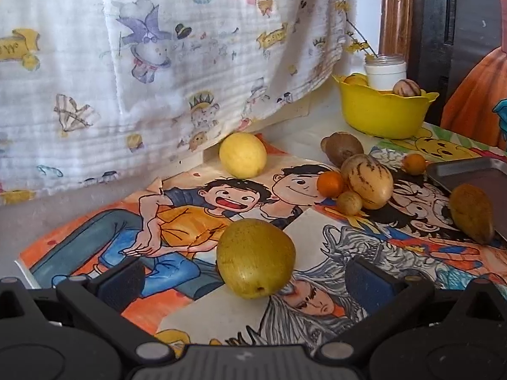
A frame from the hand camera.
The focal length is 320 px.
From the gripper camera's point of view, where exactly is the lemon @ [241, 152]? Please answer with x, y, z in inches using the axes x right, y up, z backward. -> (-0.2, 1.5, -14.6)
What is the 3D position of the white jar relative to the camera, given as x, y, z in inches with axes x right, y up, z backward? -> (10.1, 8.1, -20.1)
